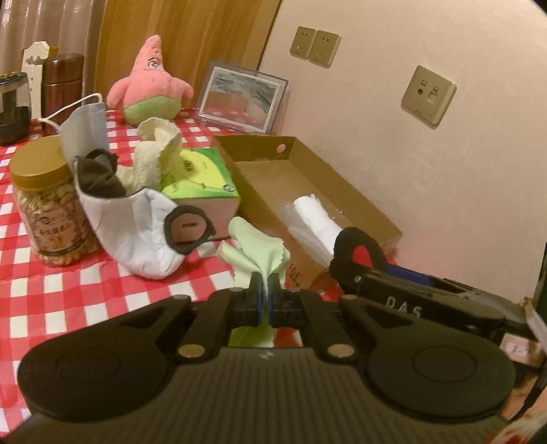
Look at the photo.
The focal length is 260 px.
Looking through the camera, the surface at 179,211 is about 27.9 cm away.
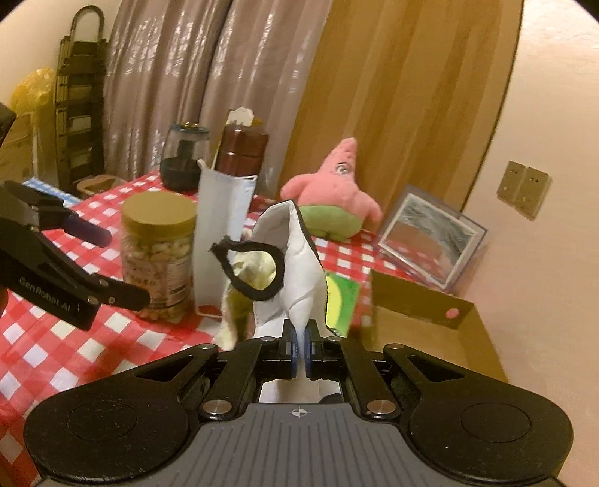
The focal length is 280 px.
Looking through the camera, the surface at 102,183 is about 169.0 cm away.
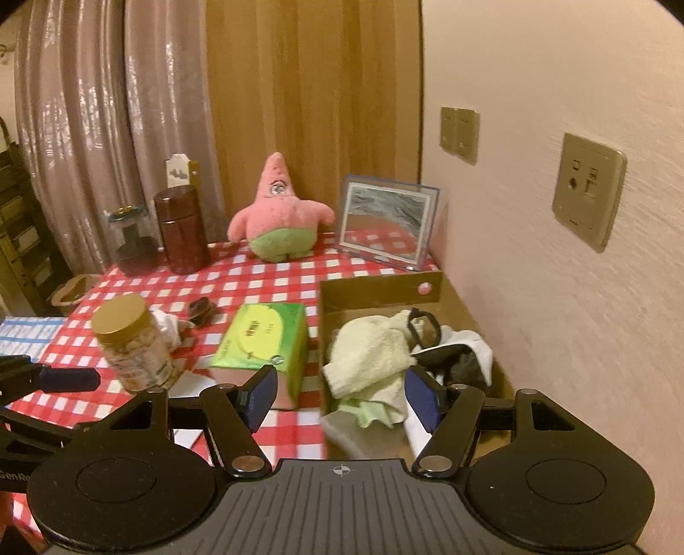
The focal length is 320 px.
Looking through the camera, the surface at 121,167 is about 137.1 cm away.
